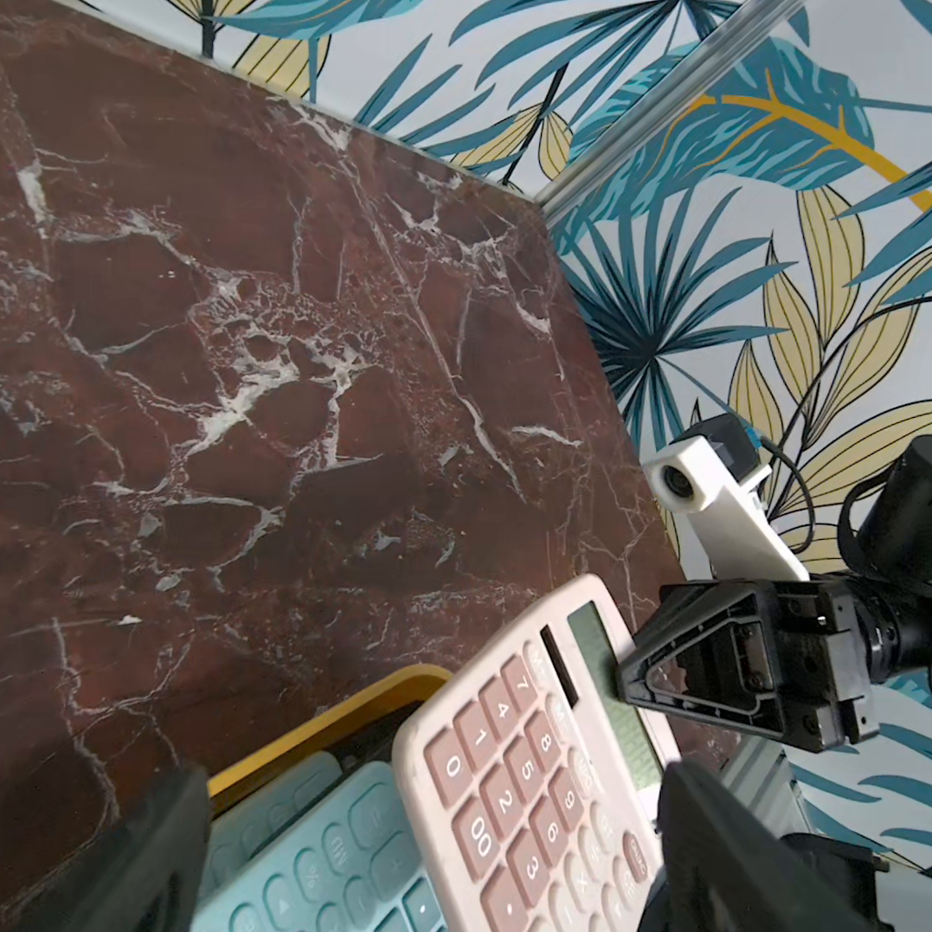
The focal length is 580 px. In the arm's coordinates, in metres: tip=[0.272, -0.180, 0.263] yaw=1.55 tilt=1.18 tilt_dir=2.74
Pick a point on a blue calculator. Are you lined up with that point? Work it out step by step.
Blue calculator: at (326, 909)
Spot straight below the gripper: (47, 828)
Offset right in the image: about 0.087 m
Offset up in the image: about -0.026 m
Image right, in the arm's axes = (cos(yaw), sin(yaw)) = (cos(1.55), sin(1.55)) = (0.021, 1.000)
Image up, in the arm's axes = (-sin(yaw), cos(yaw)) = (-1.000, 0.021)
Move = offset right * image right + offset up * image up = 0.087 * (0.021, 1.000) + (-0.026) * (-1.000, 0.021) = (0.028, 0.086) m
New position = tip + move = (0.272, -0.180) + (0.028, 0.086) = (0.300, -0.094) m
Length of the move = sqrt(0.028^2 + 0.086^2) = 0.090 m
Lined up (within 0.02 m)? 0.090 >= 0.02, so no
